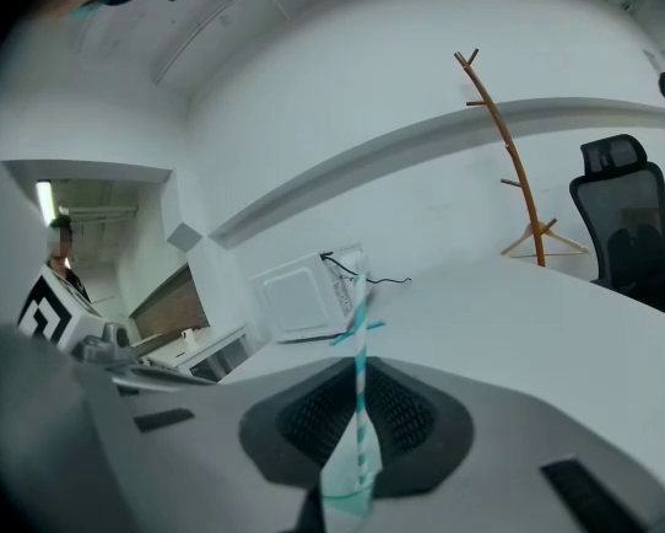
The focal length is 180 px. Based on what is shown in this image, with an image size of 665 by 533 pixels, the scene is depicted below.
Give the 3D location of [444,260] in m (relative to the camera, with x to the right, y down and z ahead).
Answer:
(0.603, -0.030, 0.887)

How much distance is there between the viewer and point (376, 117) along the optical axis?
77.4 cm

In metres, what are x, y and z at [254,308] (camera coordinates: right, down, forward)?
(-0.661, 0.354, 1.513)

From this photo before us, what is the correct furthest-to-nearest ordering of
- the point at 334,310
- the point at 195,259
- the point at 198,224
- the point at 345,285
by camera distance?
the point at 195,259 → the point at 198,224 → the point at 345,285 → the point at 334,310

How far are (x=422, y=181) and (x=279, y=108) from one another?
1011 mm

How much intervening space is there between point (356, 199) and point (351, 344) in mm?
829

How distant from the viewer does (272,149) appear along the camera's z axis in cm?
103.4

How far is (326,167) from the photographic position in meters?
0.993

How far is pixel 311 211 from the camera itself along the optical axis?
1162 mm

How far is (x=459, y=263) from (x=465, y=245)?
105mm

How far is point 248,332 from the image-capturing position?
4.129 ft

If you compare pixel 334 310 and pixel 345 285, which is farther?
pixel 345 285

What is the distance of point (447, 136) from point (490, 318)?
0.986m

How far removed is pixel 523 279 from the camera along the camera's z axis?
14.98 inches

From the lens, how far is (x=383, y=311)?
1.994 feet

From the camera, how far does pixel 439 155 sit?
2.645ft

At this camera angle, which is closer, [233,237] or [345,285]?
[345,285]
